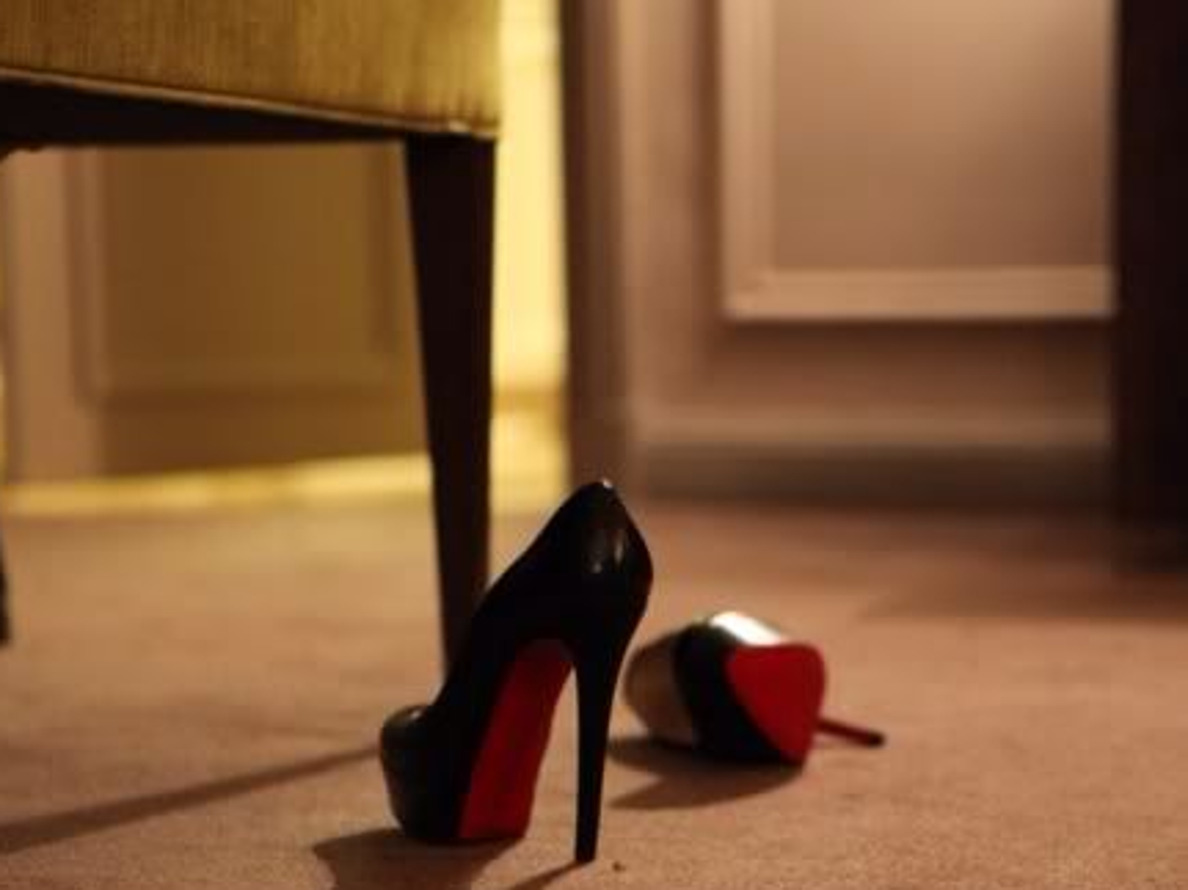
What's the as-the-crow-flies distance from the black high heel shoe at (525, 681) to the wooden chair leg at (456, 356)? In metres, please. 0.374 m
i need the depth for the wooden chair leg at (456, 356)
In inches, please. 80.5 in
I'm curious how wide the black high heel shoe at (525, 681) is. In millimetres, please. 82 mm
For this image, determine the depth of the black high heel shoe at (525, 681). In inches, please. 67.6 in
